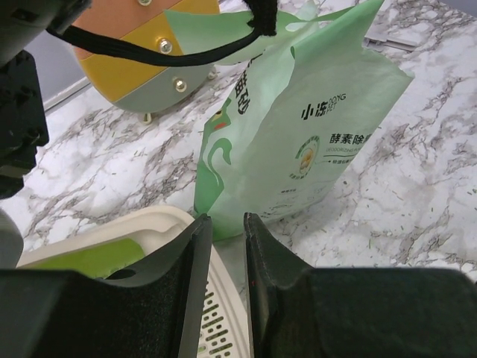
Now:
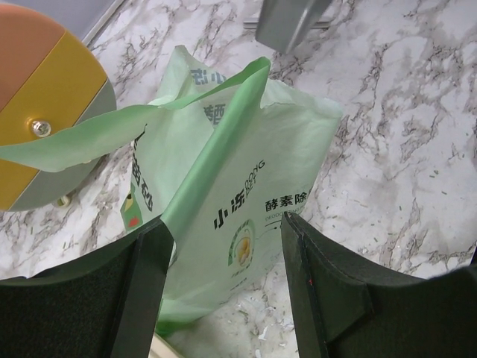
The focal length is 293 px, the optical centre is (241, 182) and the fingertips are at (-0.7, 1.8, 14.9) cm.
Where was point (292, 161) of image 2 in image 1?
[364, 104]
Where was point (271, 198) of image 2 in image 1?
[337, 132]
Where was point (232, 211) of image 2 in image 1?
[315, 114]
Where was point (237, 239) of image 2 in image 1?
[307, 145]
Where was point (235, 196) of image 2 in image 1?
[322, 102]
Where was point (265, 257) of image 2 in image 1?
[312, 186]
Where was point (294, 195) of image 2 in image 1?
[355, 135]
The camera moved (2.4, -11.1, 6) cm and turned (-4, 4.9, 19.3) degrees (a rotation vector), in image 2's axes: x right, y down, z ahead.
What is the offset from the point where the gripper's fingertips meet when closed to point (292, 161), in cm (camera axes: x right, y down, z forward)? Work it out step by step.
Match in image 1: (364, 104)
Lens distortion: small
With the camera's turn undone = (364, 104) rotated by (4, -4.9, -19.3) degrees = (303, 52)
Disparity in y = 52 - 161 = -109 px
Pixels from centre = 52 - 182 = -130 px
Depth = (focal length · move down - pixels from centre · move ahead) / disparity = (293 · (-11.1) - (-130) · 6) / (-109) = (-3252.3 - (-780)) / (-109) = -2472.3 / (-109) = 22.7 cm
Right of the camera = (x - centre x) · depth / focal length = (292 - 241) · 22.7 / 293 = 4.0 cm
Down from the camera = (y - centre y) · depth / focal length = (161 - 182) · 22.7 / 293 = -1.6 cm
From the fingertips = (right, down, depth) - fingertips = (4.0, -1.6, 22.7) - (-0.7, 1.8, 14.9) = (4.7, -3.4, 7.8) cm
Between the fingers? no
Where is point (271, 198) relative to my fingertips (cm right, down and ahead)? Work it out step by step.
Match in image 1: (337, 132)
Lens distortion: small
With the camera's turn undone = (337, 132) rotated by (4, -4.9, -19.3) degrees = (287, 87)
Disparity in y = 87 - 198 = -111 px
Pixels from centre = 87 - 182 = -95 px
Depth = (focal length · move down - pixels from centre · move ahead) / disparity = (293 · (-11.1) - (-95) · 6) / (-111) = (-3252.3 - (-570)) / (-111) = -2682.3 / (-111) = 24.2 cm
Right of the camera = (x - centre x) · depth / focal length = (271 - 241) · 24.2 / 293 = 2.5 cm
Down from the camera = (y - centre y) · depth / focal length = (198 - 182) · 24.2 / 293 = 1.3 cm
From the fingertips = (right, down, depth) - fingertips = (2.5, 1.3, 24.2) - (-0.7, 1.8, 14.9) = (3.2, -0.5, 9.3) cm
Between the fingers? no
